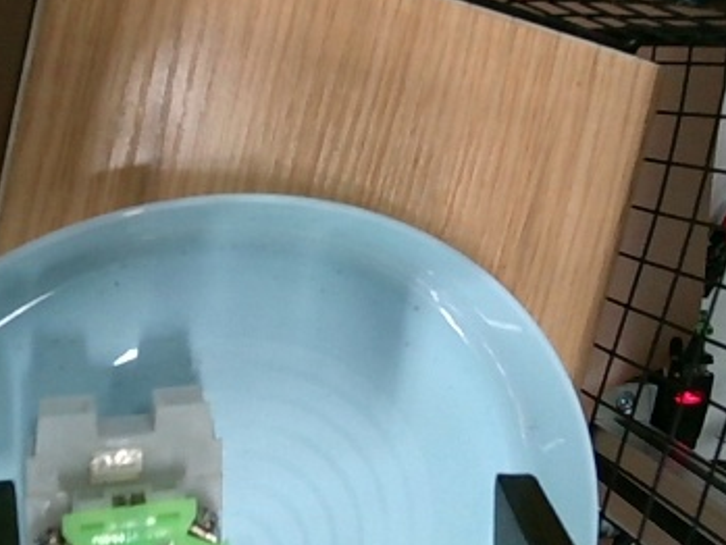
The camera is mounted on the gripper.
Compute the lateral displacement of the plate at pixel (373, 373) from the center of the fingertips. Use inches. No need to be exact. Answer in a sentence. The left/right displacement of the plate at pixel (373, 373) relative to the tool tip is 1 in right.
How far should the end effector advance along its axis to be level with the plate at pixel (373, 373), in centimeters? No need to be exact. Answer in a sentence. The forward distance from the fingertips along the gripper's axis to the plate at pixel (373, 373) is 3 cm.
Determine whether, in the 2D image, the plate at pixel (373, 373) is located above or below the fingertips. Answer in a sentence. The plate at pixel (373, 373) appears above the fingertips in the 2D image.
